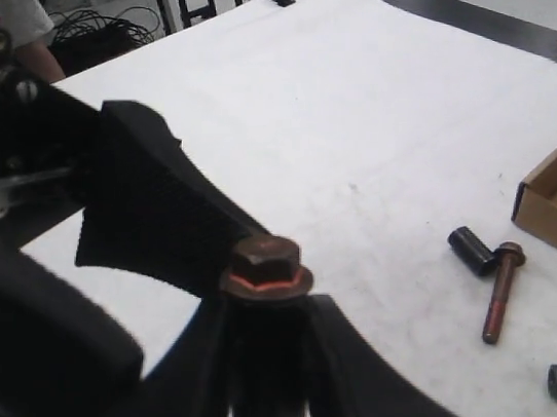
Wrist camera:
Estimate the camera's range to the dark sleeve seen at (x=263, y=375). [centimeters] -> about 10.8 centimeters
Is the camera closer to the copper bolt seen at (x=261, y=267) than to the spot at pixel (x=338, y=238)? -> yes
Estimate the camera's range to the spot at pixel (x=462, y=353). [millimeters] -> about 321 millimeters
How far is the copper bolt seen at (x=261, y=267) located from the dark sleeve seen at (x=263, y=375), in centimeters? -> about 2.3 centimeters
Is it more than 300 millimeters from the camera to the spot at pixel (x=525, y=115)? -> yes
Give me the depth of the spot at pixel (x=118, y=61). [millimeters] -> about 666 millimeters
